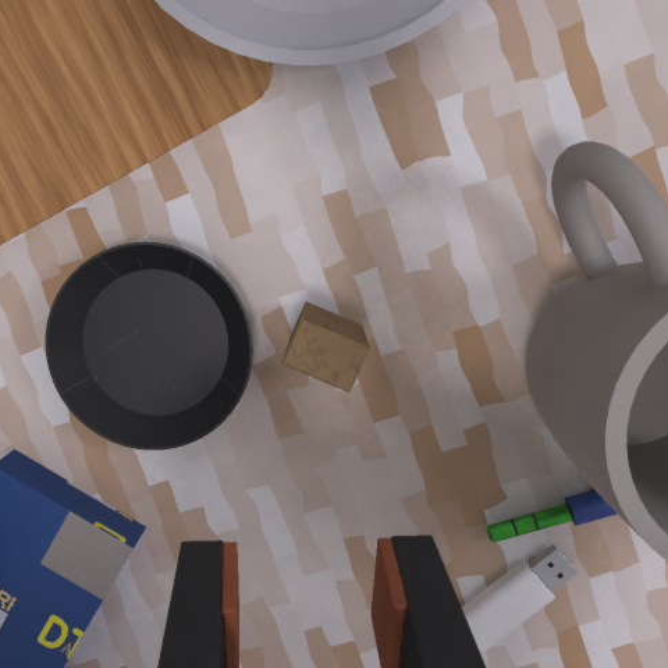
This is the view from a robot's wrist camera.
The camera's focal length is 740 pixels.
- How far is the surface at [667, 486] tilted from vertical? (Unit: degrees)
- ~4 degrees
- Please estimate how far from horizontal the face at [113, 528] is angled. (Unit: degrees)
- ~89 degrees
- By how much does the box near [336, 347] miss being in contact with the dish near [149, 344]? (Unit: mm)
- ~12 mm
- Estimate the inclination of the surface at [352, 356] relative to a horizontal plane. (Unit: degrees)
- ~0 degrees
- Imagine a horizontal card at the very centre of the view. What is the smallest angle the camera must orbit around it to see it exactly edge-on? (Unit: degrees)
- ~81 degrees
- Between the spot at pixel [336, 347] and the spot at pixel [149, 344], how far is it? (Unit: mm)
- ~82 mm
